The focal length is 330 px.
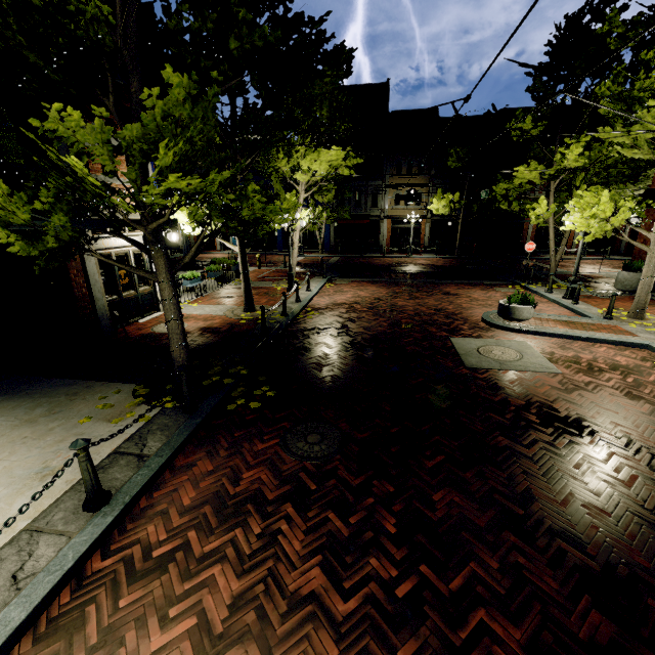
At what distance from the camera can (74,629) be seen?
110 inches

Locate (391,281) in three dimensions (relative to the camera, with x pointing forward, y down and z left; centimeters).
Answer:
(1789, -249, -349)

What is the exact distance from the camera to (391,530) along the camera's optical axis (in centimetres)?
367

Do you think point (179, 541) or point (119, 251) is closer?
point (179, 541)

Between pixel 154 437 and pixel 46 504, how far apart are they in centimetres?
140

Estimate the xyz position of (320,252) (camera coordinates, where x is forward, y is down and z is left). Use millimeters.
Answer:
(30734, -7059, 624)

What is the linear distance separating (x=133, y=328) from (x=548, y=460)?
430 inches

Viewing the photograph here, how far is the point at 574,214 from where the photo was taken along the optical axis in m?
10.8

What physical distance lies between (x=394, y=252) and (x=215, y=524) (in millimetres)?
30842

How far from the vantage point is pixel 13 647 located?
8.81 feet

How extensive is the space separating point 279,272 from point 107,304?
38.1 ft

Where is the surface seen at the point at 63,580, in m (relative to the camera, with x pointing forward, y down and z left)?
(3.10, 2.40, 2.50)

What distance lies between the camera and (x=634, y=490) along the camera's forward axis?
418 cm

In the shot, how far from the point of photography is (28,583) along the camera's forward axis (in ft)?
9.93

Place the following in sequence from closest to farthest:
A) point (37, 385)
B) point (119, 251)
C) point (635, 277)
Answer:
point (37, 385) < point (119, 251) < point (635, 277)

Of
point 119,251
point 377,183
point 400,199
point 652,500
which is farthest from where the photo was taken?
point 377,183

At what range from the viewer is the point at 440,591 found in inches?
121

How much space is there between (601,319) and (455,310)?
4.38 metres

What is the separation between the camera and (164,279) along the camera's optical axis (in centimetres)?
587

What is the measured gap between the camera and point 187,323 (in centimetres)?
1056

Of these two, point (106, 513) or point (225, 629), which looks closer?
point (225, 629)

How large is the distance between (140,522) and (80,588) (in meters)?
0.74

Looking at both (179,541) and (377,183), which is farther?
(377,183)
